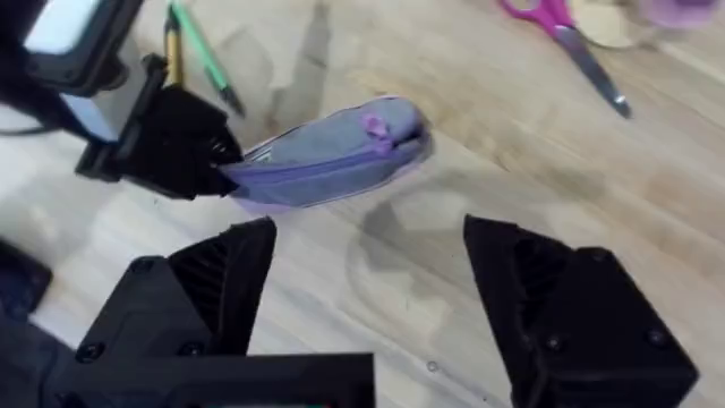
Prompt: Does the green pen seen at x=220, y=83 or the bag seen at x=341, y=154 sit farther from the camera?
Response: The green pen.

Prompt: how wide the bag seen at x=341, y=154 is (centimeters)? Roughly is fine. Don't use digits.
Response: Eight centimetres.

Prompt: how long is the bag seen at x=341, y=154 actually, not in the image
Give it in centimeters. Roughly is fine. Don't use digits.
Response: Twenty centimetres.

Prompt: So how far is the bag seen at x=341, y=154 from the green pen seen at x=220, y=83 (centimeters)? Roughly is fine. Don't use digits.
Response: Nineteen centimetres.

